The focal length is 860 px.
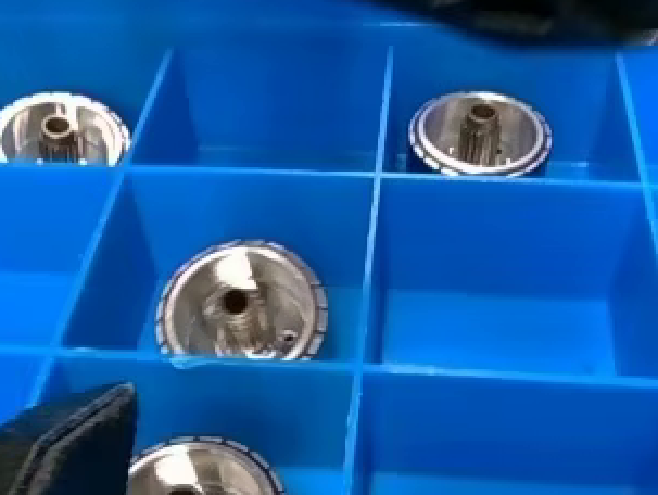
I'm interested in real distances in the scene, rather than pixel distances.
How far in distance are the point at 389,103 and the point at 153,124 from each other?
0.055 metres

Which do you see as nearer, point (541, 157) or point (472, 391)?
point (472, 391)

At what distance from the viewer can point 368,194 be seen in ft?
0.602

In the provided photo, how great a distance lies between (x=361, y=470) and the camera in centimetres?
14.7

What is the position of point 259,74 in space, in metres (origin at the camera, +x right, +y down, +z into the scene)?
(-0.017, -0.041, 0.213)

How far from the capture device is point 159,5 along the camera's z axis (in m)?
0.204

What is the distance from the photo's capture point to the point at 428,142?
20.1 centimetres

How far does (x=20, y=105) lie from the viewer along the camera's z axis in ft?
0.683

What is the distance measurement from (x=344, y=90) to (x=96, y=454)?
0.477 ft

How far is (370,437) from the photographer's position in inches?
6.12

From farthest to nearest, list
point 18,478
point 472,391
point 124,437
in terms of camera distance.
1. point 472,391
2. point 124,437
3. point 18,478

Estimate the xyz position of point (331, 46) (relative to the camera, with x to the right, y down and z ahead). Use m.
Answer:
(0.001, -0.047, 0.207)

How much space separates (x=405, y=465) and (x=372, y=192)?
0.057 m

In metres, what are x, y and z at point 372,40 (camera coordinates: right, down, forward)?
(0.010, -0.048, 0.205)

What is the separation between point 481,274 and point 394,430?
0.165 ft

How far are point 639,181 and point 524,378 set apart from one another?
5.9 centimetres

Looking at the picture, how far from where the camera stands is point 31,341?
192 millimetres

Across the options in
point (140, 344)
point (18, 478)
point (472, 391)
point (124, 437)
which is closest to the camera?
point (18, 478)

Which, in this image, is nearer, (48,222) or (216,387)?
(216,387)

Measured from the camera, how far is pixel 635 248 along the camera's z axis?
6.90 inches

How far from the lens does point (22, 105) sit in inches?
8.20

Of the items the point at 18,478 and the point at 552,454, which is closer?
the point at 18,478

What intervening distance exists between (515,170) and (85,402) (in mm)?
130
